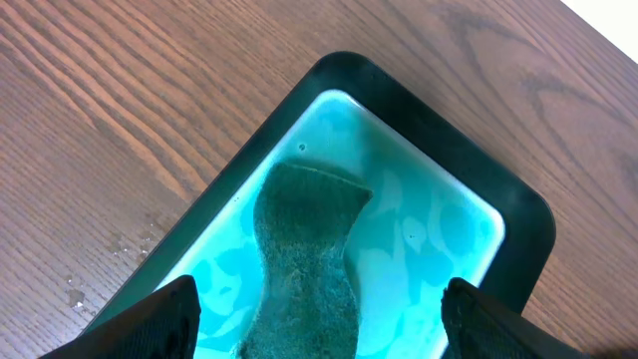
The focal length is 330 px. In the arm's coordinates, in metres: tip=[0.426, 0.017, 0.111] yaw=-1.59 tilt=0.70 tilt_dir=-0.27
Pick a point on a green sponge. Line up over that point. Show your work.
Green sponge: at (311, 202)
Spot straight below the gripper: (287, 274)
Error right in the picture ~ 0.012 m
Error up in the picture ~ 0.039 m
Picture right, in the arm's axes = (cos(yaw), sin(yaw)) = (cos(-1.59), sin(-1.59)) = (-0.019, -1.000)
Picture up, in the arm's axes = (-sin(yaw), cos(yaw)) = (1.000, -0.019)
Move = error right * picture right + error up * picture up = 0.012 * (-0.019, -1.000) + 0.039 * (1.000, -0.019) = (0.039, -0.013) m
Target = tip + move = (0.426, 0.017) + (0.039, -0.013) = (0.465, 0.004) m
Distance to move = sqrt(0.039**2 + (-0.013)**2) = 0.041 m
Lined up already (within 0.02 m)? 0.041 >= 0.02, so no
